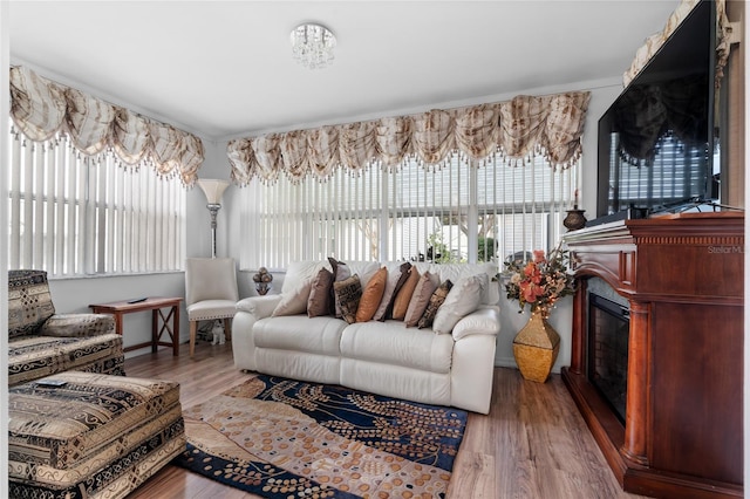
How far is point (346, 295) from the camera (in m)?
2.832
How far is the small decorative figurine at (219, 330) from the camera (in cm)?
393.0
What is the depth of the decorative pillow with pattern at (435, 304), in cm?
257.4
